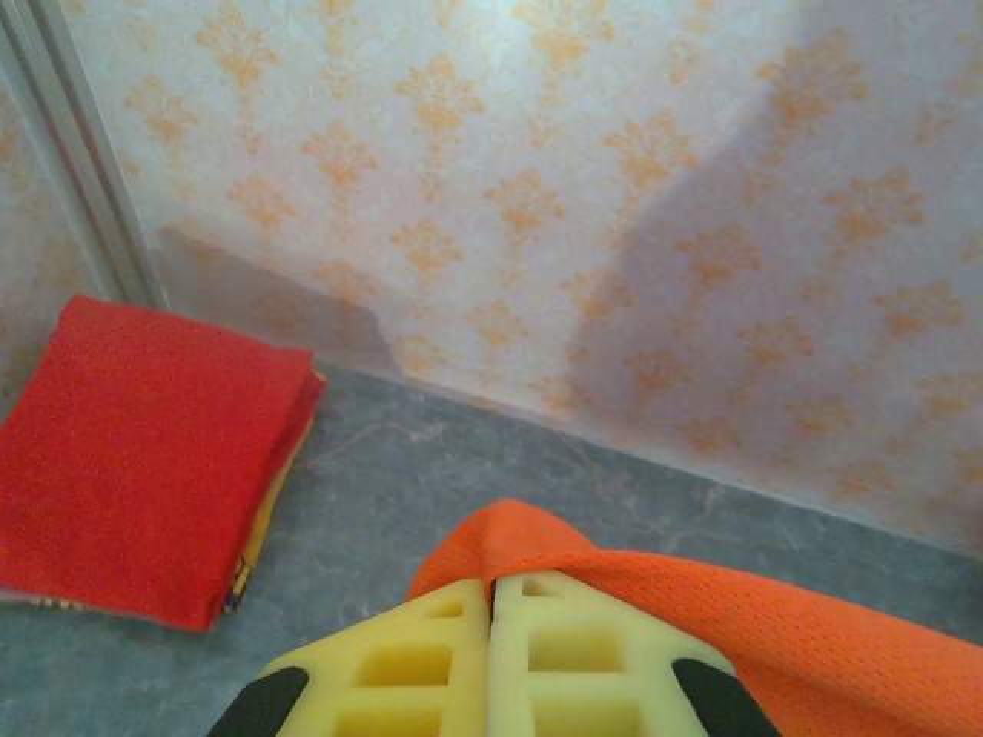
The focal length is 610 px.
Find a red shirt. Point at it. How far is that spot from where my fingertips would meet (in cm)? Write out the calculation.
Where the fingertips would meet: pixel (491, 593), depth ≈ 9.4 cm
Red shirt: pixel (140, 452), depth ≈ 42.8 cm
Forward = object depth - fingertip depth = 42.8 - 9.4 = 33.4 cm
Right of the fingertips ≈ -24.6 cm
Down from the fingertips ≈ 2.4 cm
Total distance = √(forward² + right² + down²) = √(33.4² + (-24.6)² + 2.4²) = 41.6 cm
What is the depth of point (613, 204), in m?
0.420
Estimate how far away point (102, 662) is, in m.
0.407
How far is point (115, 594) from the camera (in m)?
0.395
